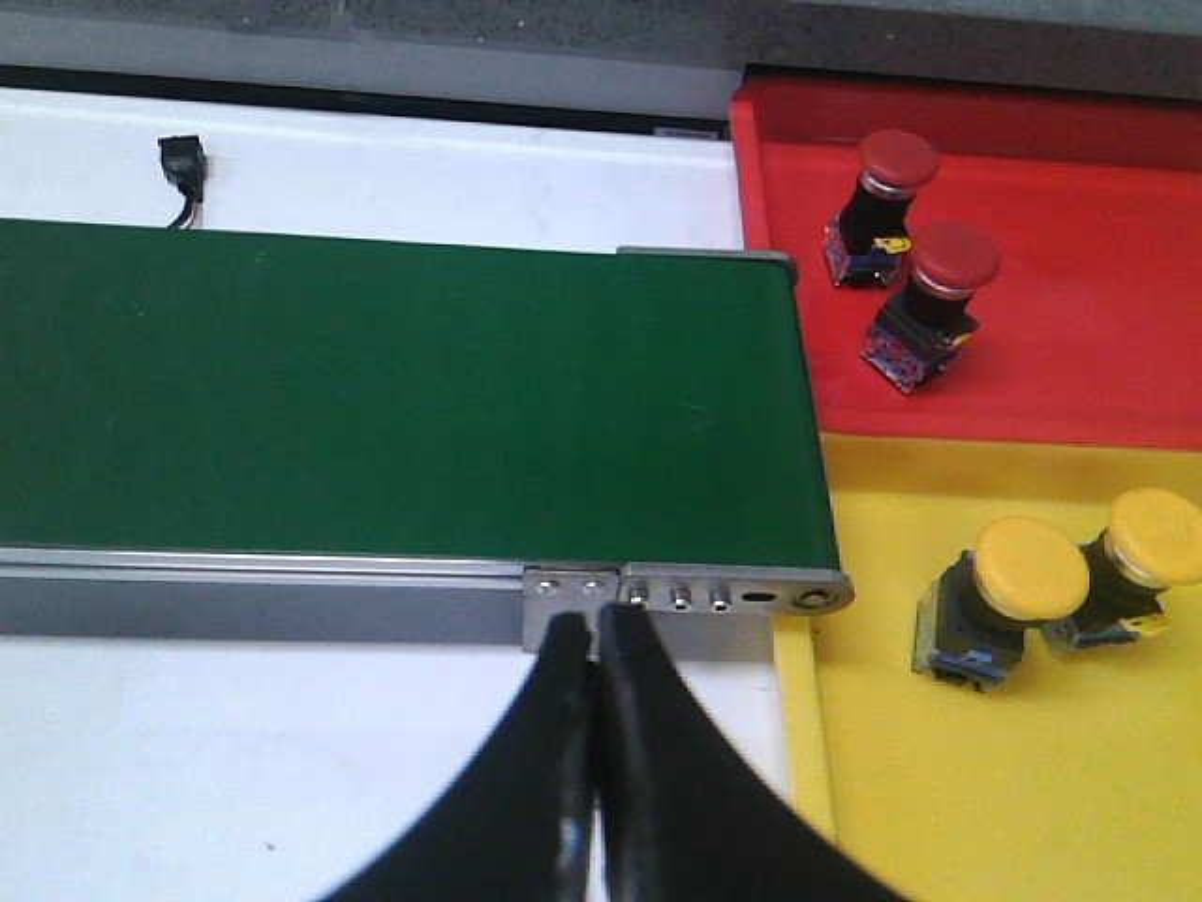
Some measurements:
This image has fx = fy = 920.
Input: If a hand at the photo's centre reaches for the red tray @ (1082, 186), does it go right or left?
Output: right
Input: In pixel coordinates with the origin at the top-left and y increasing downward, which has the larger y value: the yellow button @ (1033, 577) or the red-capped button @ (898, 158)?
Output: the yellow button
